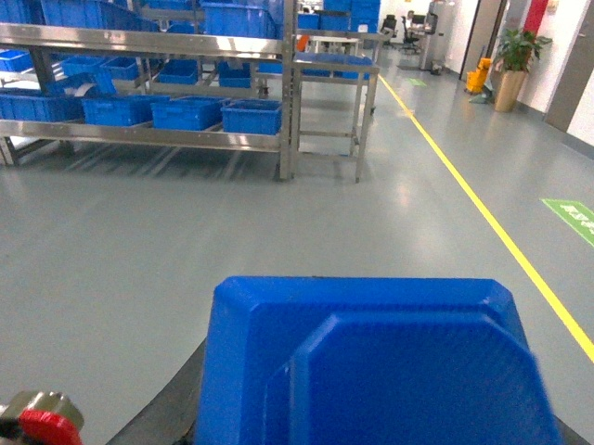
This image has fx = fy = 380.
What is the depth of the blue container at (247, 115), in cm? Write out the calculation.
Actual size ≈ 36.1 cm
Endpoints: (222, 114), (281, 118)
Size in pixels = √((281 − 222)² + (118 − 114)²) = 59 px
Distance from the camera = focal length × actual size / size in pixels = 380 × 36.1 / 59 = 232.5 cm
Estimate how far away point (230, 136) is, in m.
2.344
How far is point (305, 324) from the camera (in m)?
0.069
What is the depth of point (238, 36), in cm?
205.6
